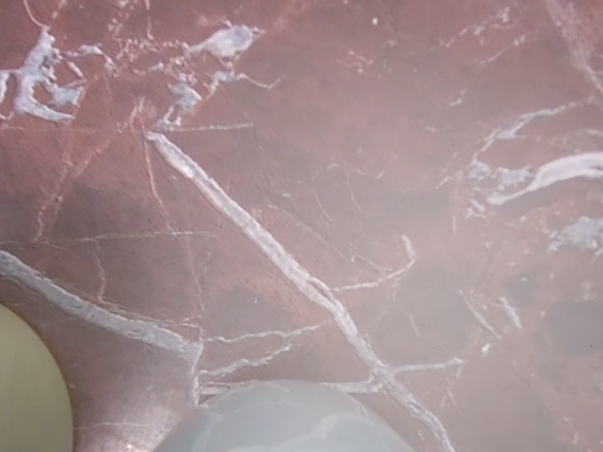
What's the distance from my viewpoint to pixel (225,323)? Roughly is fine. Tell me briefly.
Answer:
Depth: 7 inches.
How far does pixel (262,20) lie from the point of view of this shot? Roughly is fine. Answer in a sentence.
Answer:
The camera is 7 inches from pixel (262,20).
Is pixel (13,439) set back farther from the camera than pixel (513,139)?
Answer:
nope
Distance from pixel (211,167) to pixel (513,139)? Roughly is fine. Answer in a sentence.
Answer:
I'd say 3 inches.
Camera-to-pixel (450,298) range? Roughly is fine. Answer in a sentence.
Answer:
I'd say 7 inches.
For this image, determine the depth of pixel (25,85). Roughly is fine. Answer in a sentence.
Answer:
It's roughly 7 inches from the lens.
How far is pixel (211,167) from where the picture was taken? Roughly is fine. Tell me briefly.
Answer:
Approximately 7 inches.
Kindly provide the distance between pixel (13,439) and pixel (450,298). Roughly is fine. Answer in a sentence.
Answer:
It's about 5 inches.
